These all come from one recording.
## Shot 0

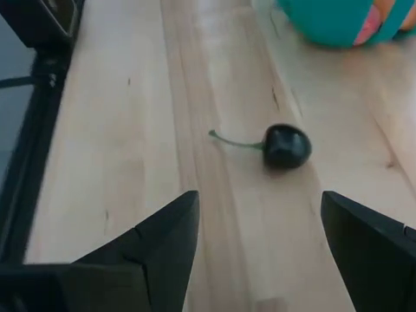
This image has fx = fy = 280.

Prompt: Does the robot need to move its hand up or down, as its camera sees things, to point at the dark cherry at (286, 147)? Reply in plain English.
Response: Shift up, then it points at the dark cherry at (286, 147).

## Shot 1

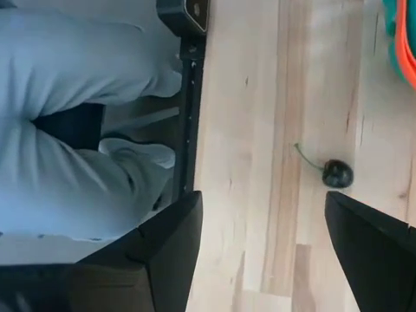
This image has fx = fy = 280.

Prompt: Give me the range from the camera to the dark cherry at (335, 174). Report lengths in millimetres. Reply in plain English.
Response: I'd say 225 millimeters.

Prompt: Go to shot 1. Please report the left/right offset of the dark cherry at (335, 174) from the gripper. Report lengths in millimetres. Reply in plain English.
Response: For the dark cherry at (335, 174): 61 millimeters to the right.

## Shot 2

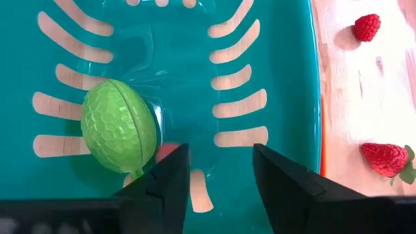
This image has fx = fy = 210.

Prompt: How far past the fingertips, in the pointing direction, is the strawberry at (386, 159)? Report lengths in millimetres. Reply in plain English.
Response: Roughly 72 millimeters ahead of the tips.

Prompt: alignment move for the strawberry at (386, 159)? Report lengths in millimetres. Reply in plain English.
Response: Translate 155 millimeters to the right and 49 millimeters down.

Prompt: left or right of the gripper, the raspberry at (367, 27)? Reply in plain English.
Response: Right.

